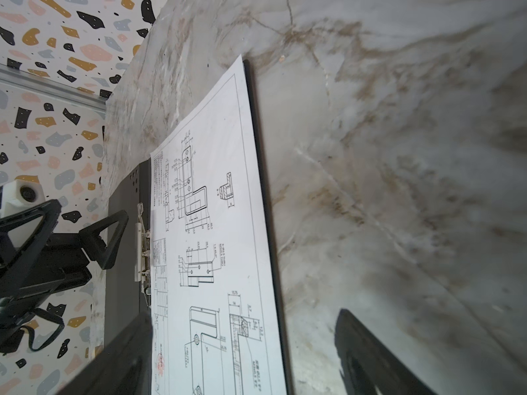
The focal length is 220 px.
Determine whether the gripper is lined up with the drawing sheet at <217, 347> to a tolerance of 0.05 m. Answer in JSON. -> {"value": false}
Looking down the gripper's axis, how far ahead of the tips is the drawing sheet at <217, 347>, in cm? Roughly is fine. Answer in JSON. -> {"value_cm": 5}
